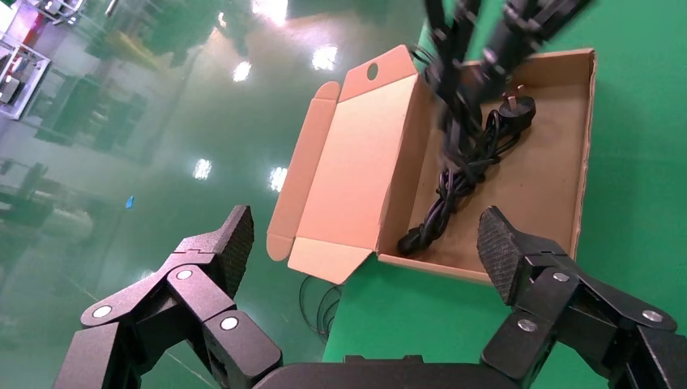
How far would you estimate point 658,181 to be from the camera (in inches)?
12.39

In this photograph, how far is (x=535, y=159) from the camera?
1.222 feet

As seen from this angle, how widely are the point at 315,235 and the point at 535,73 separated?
323mm

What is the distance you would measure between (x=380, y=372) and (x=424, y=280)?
33.9 cm

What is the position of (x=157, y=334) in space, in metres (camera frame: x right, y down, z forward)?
(-0.054, 0.039, 0.101)

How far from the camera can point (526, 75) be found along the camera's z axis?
387mm

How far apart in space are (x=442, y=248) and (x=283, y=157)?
53.37 inches

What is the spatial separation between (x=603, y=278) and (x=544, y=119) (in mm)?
172

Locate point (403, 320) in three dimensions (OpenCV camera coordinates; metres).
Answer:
(0.066, 0.137, 0.394)

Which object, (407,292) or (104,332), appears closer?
(104,332)

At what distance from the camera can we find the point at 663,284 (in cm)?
29.0

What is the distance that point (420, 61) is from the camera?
1.632 ft

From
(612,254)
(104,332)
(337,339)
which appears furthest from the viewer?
(337,339)

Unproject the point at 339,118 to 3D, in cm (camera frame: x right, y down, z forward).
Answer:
(-0.8, -12.2, 53.9)

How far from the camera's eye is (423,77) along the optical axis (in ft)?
1.444

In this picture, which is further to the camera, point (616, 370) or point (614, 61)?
point (614, 61)

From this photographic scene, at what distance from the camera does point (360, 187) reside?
448 millimetres

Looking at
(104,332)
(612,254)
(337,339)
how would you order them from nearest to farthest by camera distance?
(104,332), (612,254), (337,339)

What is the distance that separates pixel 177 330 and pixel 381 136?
0.378m

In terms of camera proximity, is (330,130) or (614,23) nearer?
(614,23)

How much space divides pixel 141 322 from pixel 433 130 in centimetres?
41.1

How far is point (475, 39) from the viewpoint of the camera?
467 mm

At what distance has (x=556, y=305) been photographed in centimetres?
9.3
